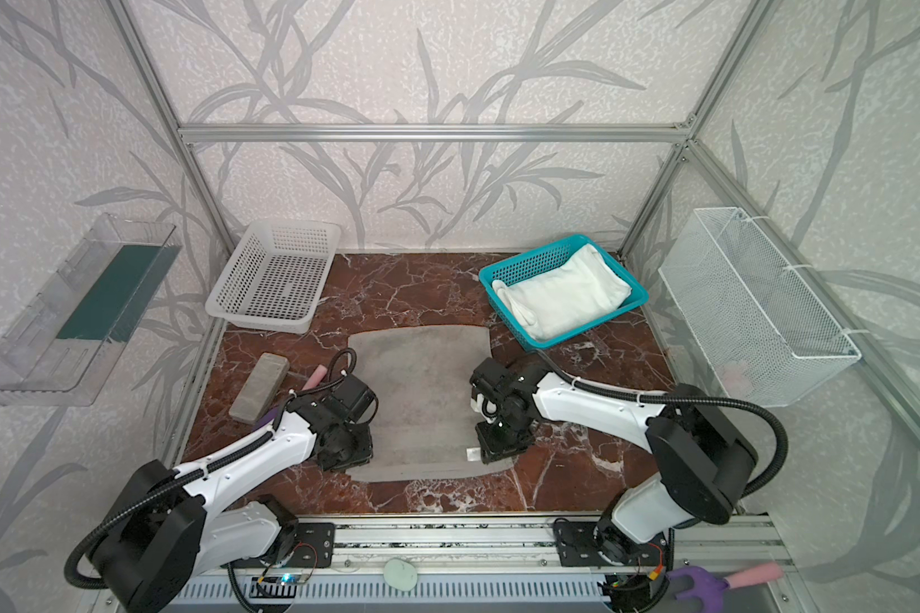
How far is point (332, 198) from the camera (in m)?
1.144
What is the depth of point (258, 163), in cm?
105.6
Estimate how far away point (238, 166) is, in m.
1.059
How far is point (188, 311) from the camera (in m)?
1.059
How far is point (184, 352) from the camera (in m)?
1.039
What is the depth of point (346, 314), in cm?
110.8
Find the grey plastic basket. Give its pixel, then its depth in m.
(279, 269), 1.204 m
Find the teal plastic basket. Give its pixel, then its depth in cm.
(537, 260), 112.9 cm
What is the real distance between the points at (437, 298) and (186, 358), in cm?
67.3
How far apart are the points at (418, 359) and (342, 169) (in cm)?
52.8
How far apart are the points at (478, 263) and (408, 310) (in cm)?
27.5
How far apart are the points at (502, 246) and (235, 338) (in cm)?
82.1
